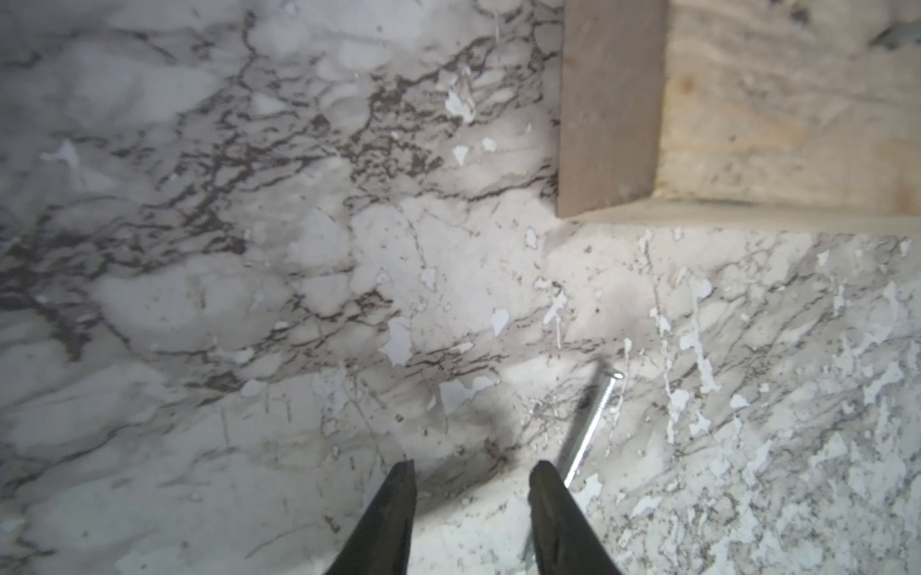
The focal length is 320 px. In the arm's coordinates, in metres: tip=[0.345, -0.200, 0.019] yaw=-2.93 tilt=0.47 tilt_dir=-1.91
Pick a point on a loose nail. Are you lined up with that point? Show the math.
Loose nail: pixel (593, 423)
Going straight down, the gripper lands at: (460, 462)
Gap right in the picture: about 0.047 m
Gap up in the picture: about 0.007 m
Picture right, in the arm's axes = (cos(yaw), sin(yaw)) = (cos(-2.93), sin(-2.93)) = (-0.978, -0.210)
Picture up, in the arm's axes = (-sin(yaw), cos(yaw)) = (0.210, -0.978)
Move = gap right * picture right + gap up * picture up = 0.047 * (-0.978, -0.210) + 0.007 * (0.210, -0.978) = (-0.044, -0.017) m
Goal = tip + move = (0.345, -0.200) + (-0.044, -0.017) = (0.301, -0.217) m
Distance to move = sqrt((-0.044)^2 + (-0.017)^2) = 0.047 m
Lined up (within 0.02 m)? 0.047 >= 0.02, so no
